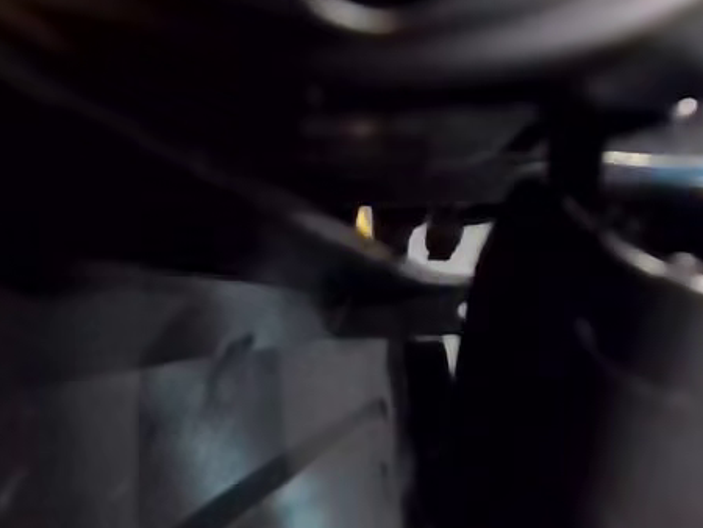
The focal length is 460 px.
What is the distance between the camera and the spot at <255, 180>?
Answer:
6.4 centimetres.
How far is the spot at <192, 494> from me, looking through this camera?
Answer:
Maybe 7.9 centimetres.
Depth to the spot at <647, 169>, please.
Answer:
5.7 centimetres.
